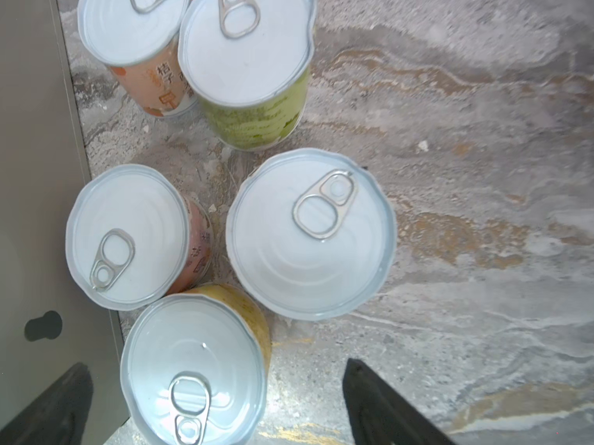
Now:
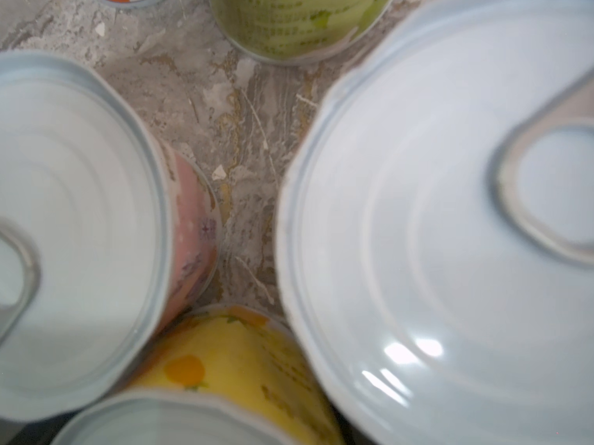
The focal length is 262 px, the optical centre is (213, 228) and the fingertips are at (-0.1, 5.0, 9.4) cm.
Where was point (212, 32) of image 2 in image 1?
[208, 133]
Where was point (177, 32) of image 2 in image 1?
[189, 132]
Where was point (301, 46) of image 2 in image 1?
[253, 144]
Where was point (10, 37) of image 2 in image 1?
[92, 130]
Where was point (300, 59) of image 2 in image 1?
[254, 149]
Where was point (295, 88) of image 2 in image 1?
[253, 163]
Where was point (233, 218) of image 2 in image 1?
[220, 233]
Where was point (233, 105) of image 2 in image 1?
[220, 171]
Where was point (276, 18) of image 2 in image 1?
[236, 136]
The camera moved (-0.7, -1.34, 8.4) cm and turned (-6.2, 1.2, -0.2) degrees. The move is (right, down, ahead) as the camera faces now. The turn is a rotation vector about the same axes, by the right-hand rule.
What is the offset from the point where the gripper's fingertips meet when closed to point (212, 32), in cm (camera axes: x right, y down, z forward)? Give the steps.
In image 1: (208, 133)
Lens distortion: small
With the camera's turn undone = (208, 133) rotated by (6.2, -1.2, 0.2) degrees = (203, 99)
Disparity in y = 99 - 32 = 67 px
Pixels from centre = 99 - 228 = -129 px
Depth = (focal length · move down - pixels from centre · move ahead) / disparity = (262 · (-1.34) - (-129) · 8.4) / 67 = (-351.08 - (-1083.6)) / 67 = 732.52 / 67 = 10.9 cm
Right of the camera ≈ 0.0 cm
Down from the camera ≈ -7.7 cm
From the fingertips = (right, down, depth) - fingertips = (0.0, -7.7, 10.9) - (-0.1, 5.0, 9.4) = (0.1, -12.7, 1.5) cm
Between the fingers? no
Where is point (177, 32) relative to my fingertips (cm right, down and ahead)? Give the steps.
In image 1: (189, 132)
Lens distortion: small
With the camera's turn undone = (189, 132) rotated by (6.2, -1.2, 0.2) degrees = (183, 98)
Disparity in y = 98 - 32 = 66 px
Pixels from centre = 98 - 228 = -130 px
Depth = (focal length · move down - pixels from centre · move ahead) / disparity = (262 · (-1.34) - (-130) · 8.4) / 66 = (-351.08 - (-1092)) / 66 = 740.92 / 66 = 11.2 cm
Right of the camera ≈ -1.5 cm
Down from the camera ≈ -7.9 cm
From the fingertips = (right, down, depth) - fingertips = (-1.5, -7.9, 11.2) - (-0.1, 5.0, 9.4) = (-1.4, -12.9, 1.8) cm
Between the fingers? no
